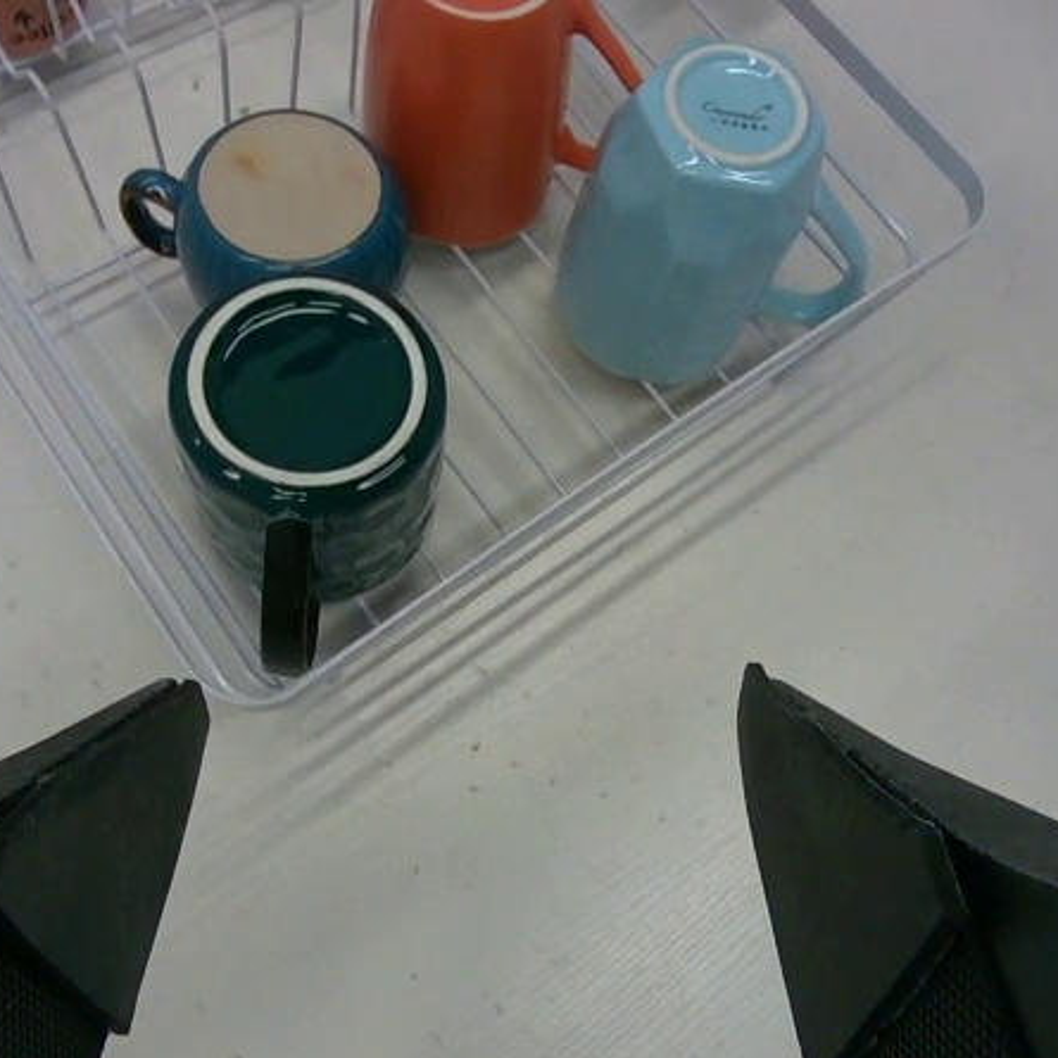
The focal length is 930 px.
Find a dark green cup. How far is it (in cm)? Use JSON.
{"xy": [303, 379], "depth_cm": 27.4}
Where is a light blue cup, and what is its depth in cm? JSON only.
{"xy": [700, 196], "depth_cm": 28.9}
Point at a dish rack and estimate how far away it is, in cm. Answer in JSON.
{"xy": [3, 155], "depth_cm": 40.9}
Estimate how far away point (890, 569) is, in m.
0.40
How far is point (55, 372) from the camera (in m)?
0.38
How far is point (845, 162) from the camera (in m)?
0.46
